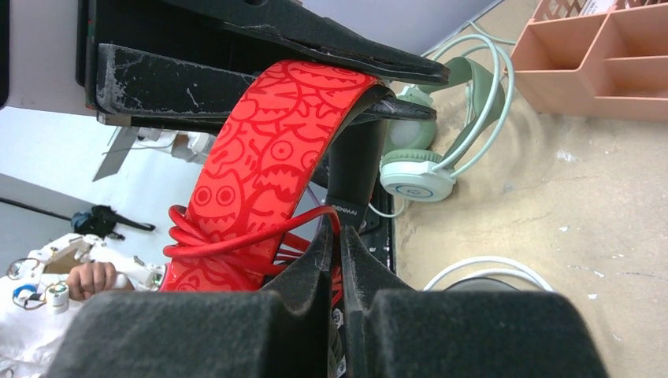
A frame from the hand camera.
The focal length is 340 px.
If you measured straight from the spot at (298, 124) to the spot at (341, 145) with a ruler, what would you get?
101 mm
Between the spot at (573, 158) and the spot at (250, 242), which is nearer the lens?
the spot at (250, 242)
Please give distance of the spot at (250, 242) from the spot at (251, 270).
8 mm
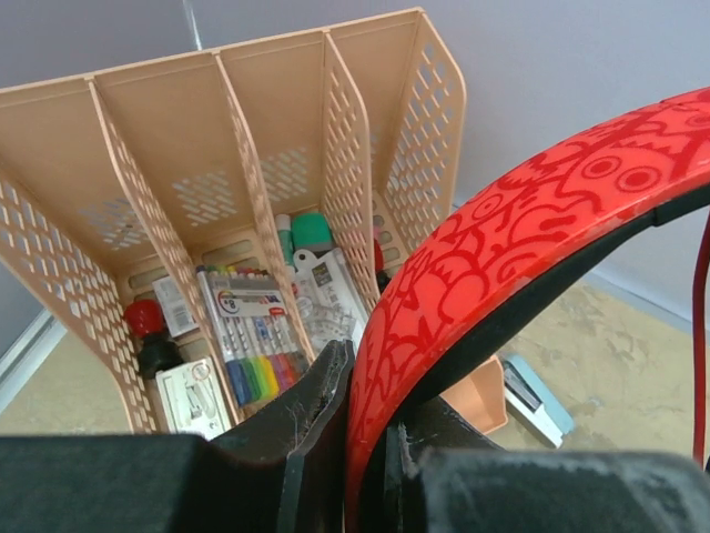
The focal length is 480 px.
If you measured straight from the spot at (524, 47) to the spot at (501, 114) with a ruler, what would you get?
81 mm
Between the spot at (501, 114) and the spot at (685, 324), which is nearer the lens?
the spot at (501, 114)
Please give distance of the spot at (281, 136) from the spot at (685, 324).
551 mm
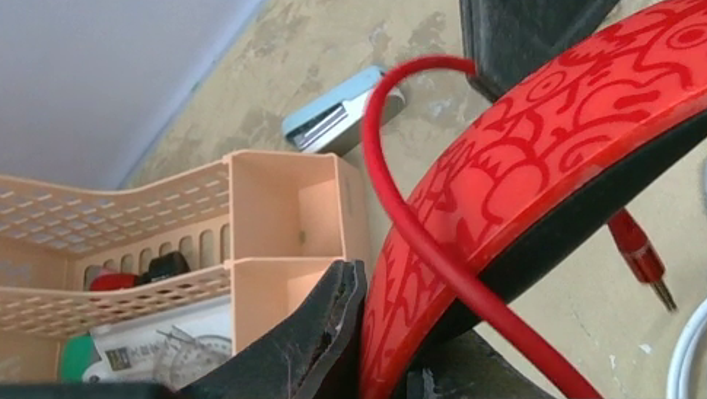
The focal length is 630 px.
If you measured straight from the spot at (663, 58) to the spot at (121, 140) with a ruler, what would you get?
649 mm
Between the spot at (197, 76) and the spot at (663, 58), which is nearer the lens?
the spot at (663, 58)
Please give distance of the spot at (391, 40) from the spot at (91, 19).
265 mm
